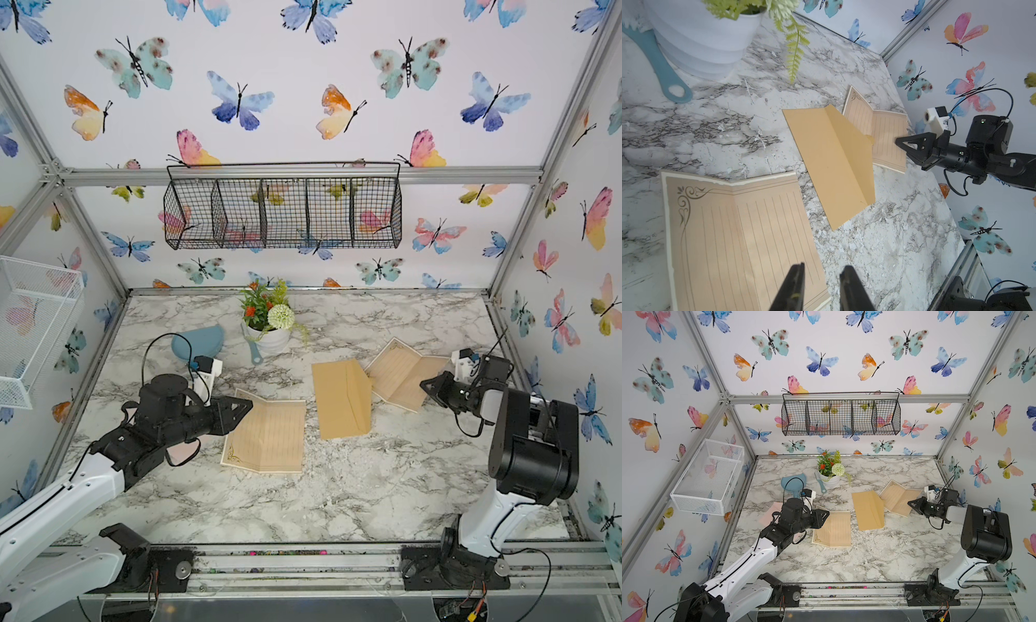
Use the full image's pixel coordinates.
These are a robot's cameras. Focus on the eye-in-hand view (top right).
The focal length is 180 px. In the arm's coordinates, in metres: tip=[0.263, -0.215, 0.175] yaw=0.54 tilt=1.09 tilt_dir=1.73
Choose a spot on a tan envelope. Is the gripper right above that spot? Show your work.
Tan envelope: pixel (833, 164)
Spot straight below the gripper: (737, 274)
Error right in the picture ≈ 0.145 m
Error up in the picture ≈ 0.179 m
Picture right, in the arm's axes = (cos(yaw), sin(yaw)) = (cos(0.54), sin(0.54)) = (0.858, 0.514)
Picture up, in the arm's axes = (-sin(yaw), cos(yaw)) = (-0.514, 0.858)
Move = error right × picture right + error up × picture up = 0.145 × (0.858, 0.514) + 0.179 × (-0.514, 0.858) = (0.032, 0.228) m
Target = tip + move = (0.263, -0.215) + (0.032, 0.228) = (0.295, 0.013) m
Length of the move = √(0.032² + 0.228²) = 0.230 m
Lined up (within 0.02 m)? 0.230 ≥ 0.02, so no
